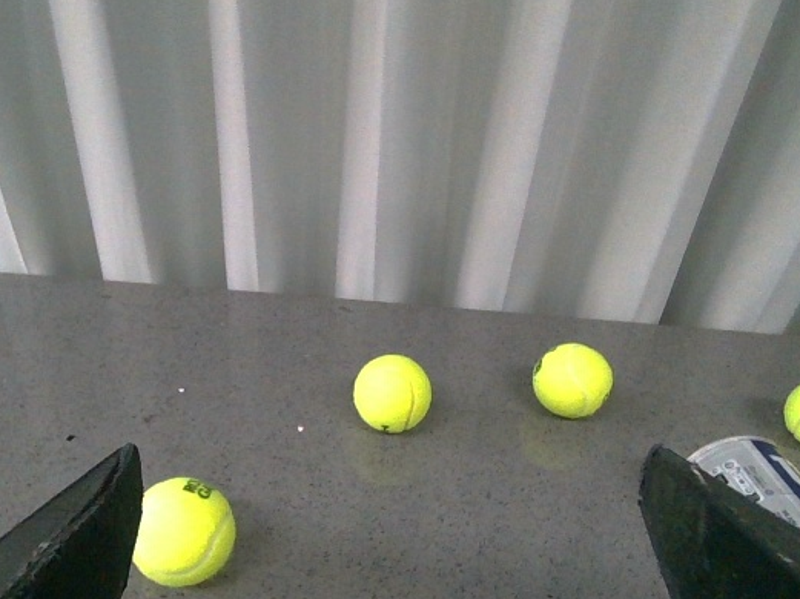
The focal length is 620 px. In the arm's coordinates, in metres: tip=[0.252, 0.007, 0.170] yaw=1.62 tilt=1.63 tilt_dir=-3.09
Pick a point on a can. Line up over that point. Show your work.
Can: pixel (762, 469)
Where the gripper would land: below the picture
Gap right in the picture ≈ 0.277 m
Gap up in the picture ≈ 0.236 m
Picture right, in the arm's axes = (cos(yaw), sin(yaw)) = (cos(1.62), sin(1.62)) = (-0.049, 0.999)
Picture up, in the arm's axes = (-sin(yaw), cos(yaw)) = (-0.999, -0.049)
Move = gap right * picture right + gap up * picture up = 0.277 * (-0.049, 0.999) + 0.236 * (-0.999, -0.049) = (-0.249, 0.265) m
New position = tip + move = (0.252, 0.007) + (-0.249, 0.265) = (0.003, 0.272) m
Length of the move = sqrt((-0.249)^2 + 0.265^2) = 0.364 m
Already lined up (within 0.02 m)? 0.364 >= 0.02, so no
